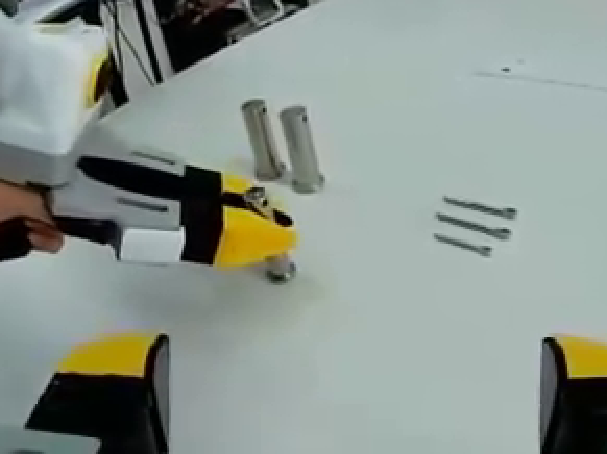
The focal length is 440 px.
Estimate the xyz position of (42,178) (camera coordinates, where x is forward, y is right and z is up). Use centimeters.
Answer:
(17.0, -11.5, 1.7)

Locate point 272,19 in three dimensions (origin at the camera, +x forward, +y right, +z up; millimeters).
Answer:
(2400, -198, 1215)

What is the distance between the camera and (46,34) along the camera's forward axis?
0.15 meters

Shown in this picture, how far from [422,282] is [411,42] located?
1.460 ft

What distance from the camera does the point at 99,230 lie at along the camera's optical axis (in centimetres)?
19.3

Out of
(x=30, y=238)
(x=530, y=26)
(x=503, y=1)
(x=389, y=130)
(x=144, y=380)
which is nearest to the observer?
(x=144, y=380)

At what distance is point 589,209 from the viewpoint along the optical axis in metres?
0.26

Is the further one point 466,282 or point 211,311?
point 211,311

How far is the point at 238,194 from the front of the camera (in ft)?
0.81

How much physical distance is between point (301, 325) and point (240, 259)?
52 mm

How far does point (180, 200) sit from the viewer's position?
0.714ft

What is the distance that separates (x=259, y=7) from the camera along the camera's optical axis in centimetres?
239.1

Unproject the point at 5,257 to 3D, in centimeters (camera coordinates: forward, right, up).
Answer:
(20.4, -16.4, -2.4)

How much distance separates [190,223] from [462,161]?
22.2 centimetres

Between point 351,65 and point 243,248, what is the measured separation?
39.8 cm

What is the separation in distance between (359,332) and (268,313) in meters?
0.06

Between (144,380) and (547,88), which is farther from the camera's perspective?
(547,88)

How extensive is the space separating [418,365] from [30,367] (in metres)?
0.24

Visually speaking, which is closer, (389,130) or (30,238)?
(30,238)

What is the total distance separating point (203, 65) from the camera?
661mm

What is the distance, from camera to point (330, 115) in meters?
0.44

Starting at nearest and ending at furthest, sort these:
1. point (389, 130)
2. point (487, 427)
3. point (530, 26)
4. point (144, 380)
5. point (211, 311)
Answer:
point (144, 380)
point (487, 427)
point (211, 311)
point (389, 130)
point (530, 26)

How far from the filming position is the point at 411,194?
312 mm
